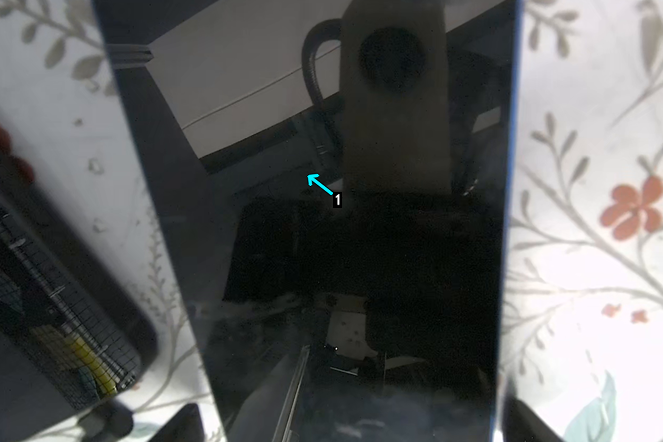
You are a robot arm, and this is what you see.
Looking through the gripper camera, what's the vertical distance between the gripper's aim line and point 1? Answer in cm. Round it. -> 6cm up
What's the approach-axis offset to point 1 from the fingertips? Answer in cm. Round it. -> ~1cm
